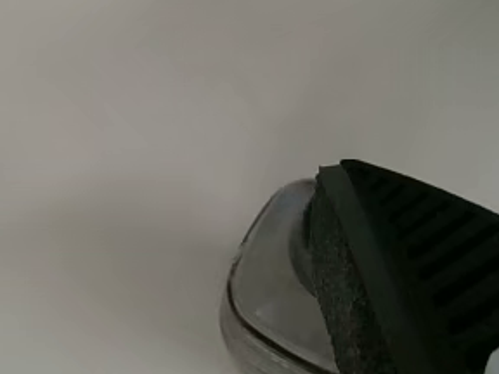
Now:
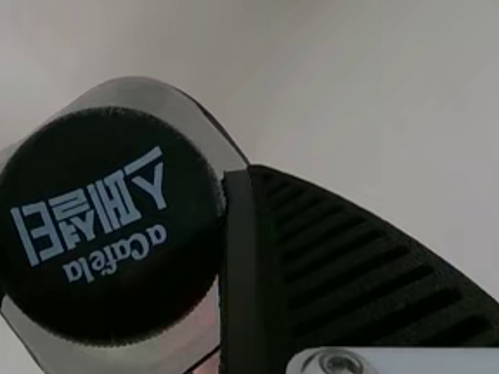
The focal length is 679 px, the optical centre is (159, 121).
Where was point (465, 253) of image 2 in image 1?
out of view
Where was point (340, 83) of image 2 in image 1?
out of view
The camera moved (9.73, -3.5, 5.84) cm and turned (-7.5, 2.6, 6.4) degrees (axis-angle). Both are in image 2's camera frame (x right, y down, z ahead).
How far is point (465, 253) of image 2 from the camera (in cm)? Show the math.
In image 1: out of view, so can't triangulate
Depth ≈ 31.2 cm
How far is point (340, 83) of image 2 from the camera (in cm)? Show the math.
In image 1: out of view, so can't triangulate
Depth ≈ 33.9 cm
